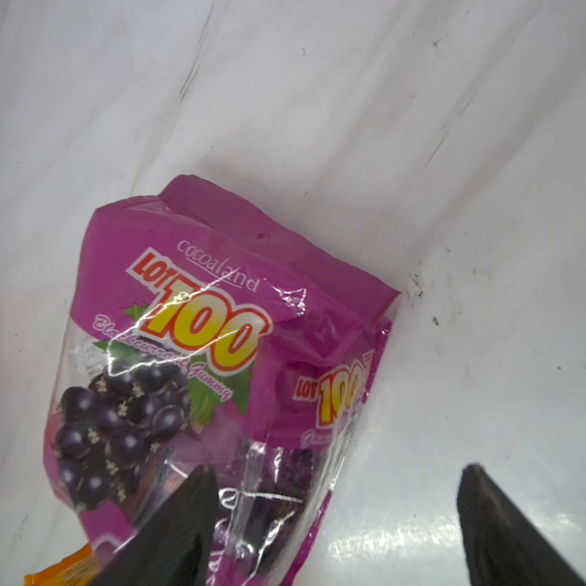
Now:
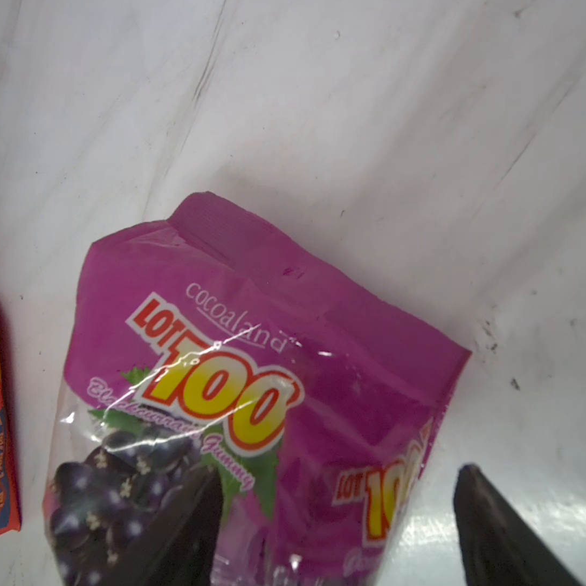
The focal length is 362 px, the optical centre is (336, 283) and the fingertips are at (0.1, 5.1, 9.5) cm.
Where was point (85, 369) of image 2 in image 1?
[91, 308]
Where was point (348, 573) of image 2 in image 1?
[304, 446]
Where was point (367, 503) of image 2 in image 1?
[320, 401]
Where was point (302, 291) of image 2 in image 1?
[272, 248]
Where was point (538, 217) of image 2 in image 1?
[450, 194]
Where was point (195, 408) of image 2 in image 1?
[184, 341]
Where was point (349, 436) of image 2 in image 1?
[307, 351]
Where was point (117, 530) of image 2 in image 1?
[114, 443]
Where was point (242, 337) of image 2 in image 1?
[224, 279]
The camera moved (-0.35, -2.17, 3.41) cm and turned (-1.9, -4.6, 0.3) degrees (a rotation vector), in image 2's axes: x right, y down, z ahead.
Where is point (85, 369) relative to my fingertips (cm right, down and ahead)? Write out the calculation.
Same point in image 1: (91, 308)
Lens distortion: small
Without the rotation = (91, 308) rotated by (1.9, 4.6, -0.3) degrees = (132, 296)
Parallax in y = 296 - 369 = -73 px
Pixels from centre = 296 - 283 = 13 px
Depth = (focal length × move down - pixels from centre × move ahead) / parallax = (362 × (-2.17) - 13 × 3.41) / (-73) = (-785.54 - 44.33) / (-73) = -829.87 / (-73) = 11.4 cm
Right of the camera ≈ -7.9 cm
Down from the camera ≈ 2.5 cm
From the fingertips = (right, down, depth) - fingertips = (-7.9, 2.5, 11.4) - (0.1, 5.1, 9.5) = (-8.0, -2.6, 1.9) cm
Between the fingers? no
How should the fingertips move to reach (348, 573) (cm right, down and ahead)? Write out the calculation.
Same point in image 1: (304, 446)
Lens distortion: small
Without the rotation = (304, 446) rotated by (1.9, 4.6, -0.3) degrees = (334, 431)
Parallax in y = 431 - 573 = -142 px
Pixels from centre = 431 - 283 = 148 px
Depth = (focal length × move down - pixels from centre × move ahead) / parallax = (362 × (-2.17) - 148 × 3.41) / (-142) = (-785.54 - 504.68) / (-142) = -1290.22 / (-142) = 9.1 cm
Right of the camera ≈ 0.3 cm
Down from the camera ≈ 6.8 cm
From the fingertips = (right, down, depth) - fingertips = (0.3, 6.8, 9.1) - (0.1, 5.1, 9.5) = (0.2, 1.7, -0.4) cm
Between the fingers? maybe
